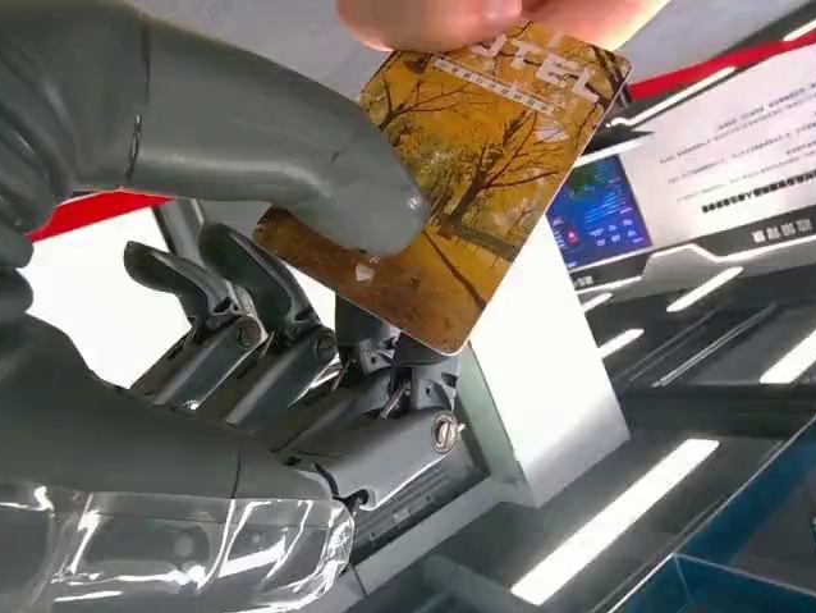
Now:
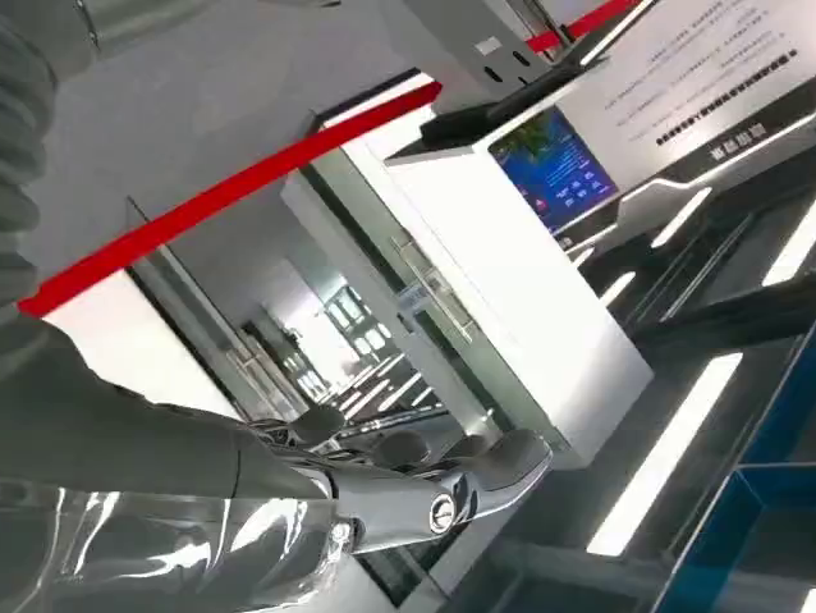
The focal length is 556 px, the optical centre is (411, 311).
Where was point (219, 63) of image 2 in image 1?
[286, 24]
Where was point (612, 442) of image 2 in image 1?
[569, 489]
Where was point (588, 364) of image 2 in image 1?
[569, 408]
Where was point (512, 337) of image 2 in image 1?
[501, 362]
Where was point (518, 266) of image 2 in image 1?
[527, 295]
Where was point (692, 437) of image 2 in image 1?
[646, 509]
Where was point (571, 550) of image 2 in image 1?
[497, 585]
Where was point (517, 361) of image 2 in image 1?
[499, 387]
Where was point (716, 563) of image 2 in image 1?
out of view
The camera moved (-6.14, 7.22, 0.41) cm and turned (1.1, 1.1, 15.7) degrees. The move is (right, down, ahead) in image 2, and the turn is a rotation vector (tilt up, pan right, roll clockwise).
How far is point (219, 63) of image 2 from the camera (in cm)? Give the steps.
Same point in image 1: (286, 24)
Lens distortion: small
Corrected for the turn = (286, 24) rotated by (-1.1, -1.1, -15.7) degrees = (205, 81)
Shift in y = 81 - 63 = 18 px
Pixels from centre = 81 - 311 = -230 px
Depth = (focal length · move down - pixels from centre · move ahead) / shift = (556 · 7.22 - (-230) · 0.41) / 18 = (4014.32 - (-94.3)) / 18 = 4108.62 / 18 = 228.3 cm
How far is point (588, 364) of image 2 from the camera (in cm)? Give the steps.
Same point in image 1: (569, 408)
Lens distortion: small
Corrected for the turn = (569, 408) rotated by (-1.1, -1.1, -15.7) degrees = (580, 373)
Shift in y = 373 - 364 = 9 px, too small to triangulate
Estimated depth ≈ 416.9 cm
